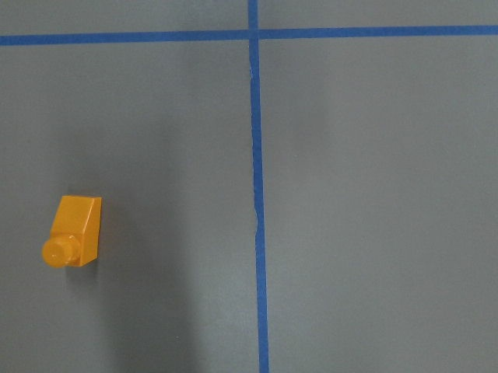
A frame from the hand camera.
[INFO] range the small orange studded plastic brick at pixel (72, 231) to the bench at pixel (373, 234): 0.297 m
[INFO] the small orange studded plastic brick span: 0.066 m
